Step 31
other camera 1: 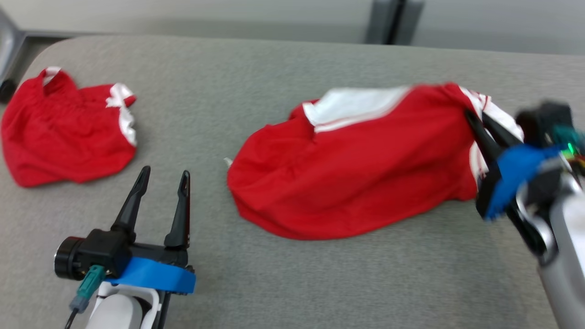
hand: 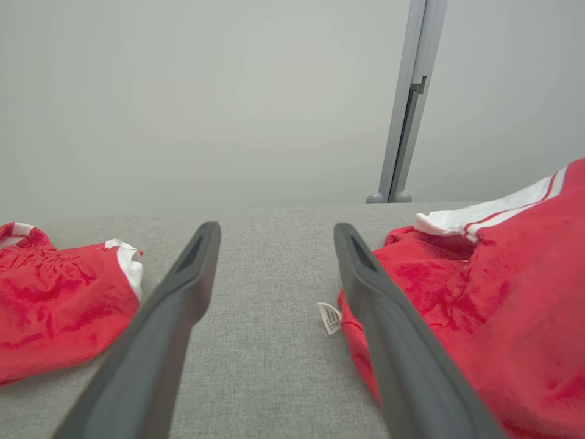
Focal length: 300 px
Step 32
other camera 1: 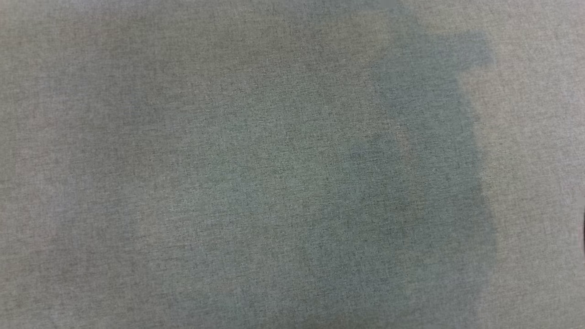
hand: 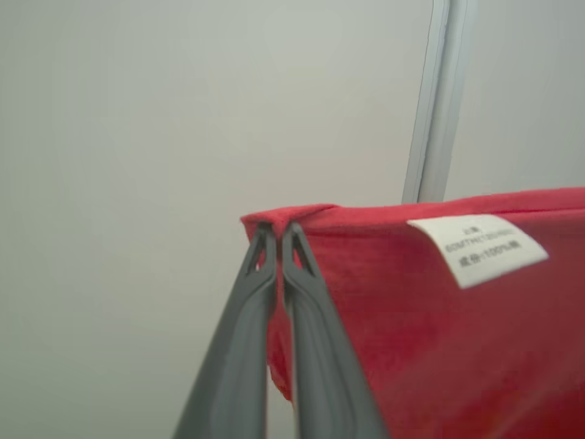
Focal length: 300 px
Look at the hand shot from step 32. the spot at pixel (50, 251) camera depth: 38.1 centimeters
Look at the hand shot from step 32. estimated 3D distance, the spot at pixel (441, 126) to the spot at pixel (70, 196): 54.8 centimeters
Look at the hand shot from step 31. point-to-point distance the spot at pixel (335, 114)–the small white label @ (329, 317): 49.7 centimeters
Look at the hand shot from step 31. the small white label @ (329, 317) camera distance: 23.7 centimeters
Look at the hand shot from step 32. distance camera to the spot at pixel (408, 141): 46.2 centimeters
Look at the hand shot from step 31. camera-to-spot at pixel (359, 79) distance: 59.5 centimeters
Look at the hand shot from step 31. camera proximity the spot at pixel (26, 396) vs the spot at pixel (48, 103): The spot at pixel (26, 396)
